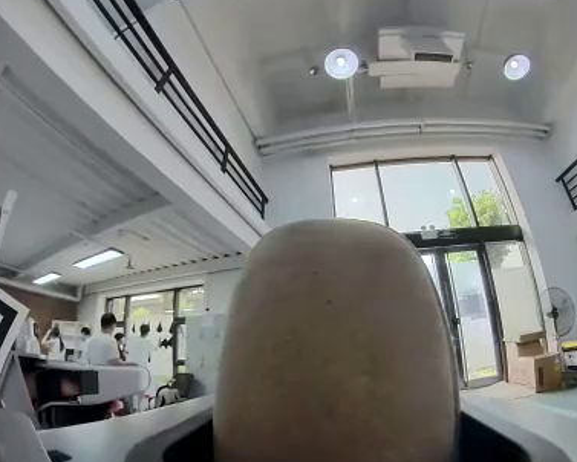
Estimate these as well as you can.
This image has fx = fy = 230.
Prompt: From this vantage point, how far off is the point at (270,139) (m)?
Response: 4.338m from the camera.

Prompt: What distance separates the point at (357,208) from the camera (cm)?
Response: Maybe 399.4cm.

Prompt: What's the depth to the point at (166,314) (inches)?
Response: About 168.2in from the camera.

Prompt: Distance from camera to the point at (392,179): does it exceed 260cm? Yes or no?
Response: yes

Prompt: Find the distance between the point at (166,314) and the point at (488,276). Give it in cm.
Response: I'd say 593.9cm.

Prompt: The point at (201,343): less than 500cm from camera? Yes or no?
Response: yes

